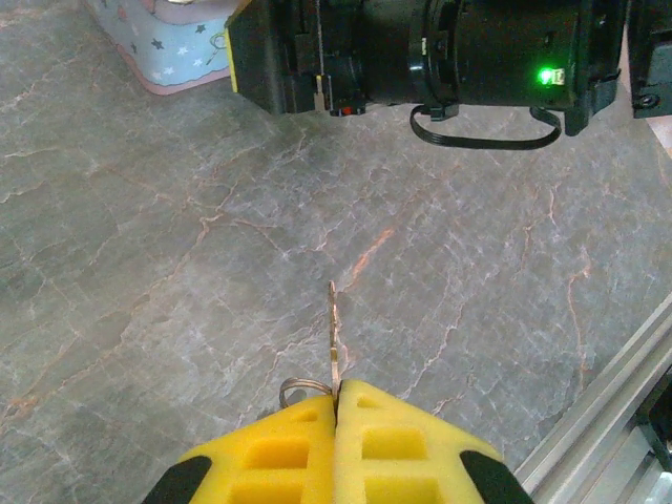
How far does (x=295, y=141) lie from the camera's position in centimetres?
29.8

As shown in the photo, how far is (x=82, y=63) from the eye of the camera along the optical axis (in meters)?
0.247

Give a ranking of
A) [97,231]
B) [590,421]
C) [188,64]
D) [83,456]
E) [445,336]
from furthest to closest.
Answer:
[590,421]
[445,336]
[188,64]
[97,231]
[83,456]

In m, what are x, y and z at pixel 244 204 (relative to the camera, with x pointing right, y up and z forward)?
(-0.055, 0.031, 0.263)

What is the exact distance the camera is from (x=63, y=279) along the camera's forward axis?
0.205 metres

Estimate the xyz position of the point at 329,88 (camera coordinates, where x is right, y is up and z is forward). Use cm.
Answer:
(-0.1, 8.2, 20.7)

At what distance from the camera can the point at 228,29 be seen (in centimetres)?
23.0

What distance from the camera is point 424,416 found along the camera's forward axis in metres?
0.073

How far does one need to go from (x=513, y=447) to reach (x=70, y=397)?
0.282 meters

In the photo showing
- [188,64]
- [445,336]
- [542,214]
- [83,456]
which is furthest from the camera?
[542,214]

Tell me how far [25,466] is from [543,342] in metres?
0.351

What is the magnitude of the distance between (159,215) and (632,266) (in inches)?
18.72

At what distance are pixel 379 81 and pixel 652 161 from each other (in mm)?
539

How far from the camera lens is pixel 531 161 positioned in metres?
0.425

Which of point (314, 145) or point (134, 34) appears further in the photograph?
point (314, 145)

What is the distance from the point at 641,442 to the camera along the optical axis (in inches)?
14.02

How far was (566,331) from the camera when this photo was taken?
0.360m

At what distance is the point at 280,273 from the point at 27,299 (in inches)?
5.13

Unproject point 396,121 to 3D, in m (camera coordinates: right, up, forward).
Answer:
(0.056, 0.113, 0.353)

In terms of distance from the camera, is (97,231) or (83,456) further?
(97,231)

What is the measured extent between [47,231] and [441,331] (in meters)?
0.252

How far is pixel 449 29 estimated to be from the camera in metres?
0.182

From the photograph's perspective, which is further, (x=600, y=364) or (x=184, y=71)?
(x=600, y=364)
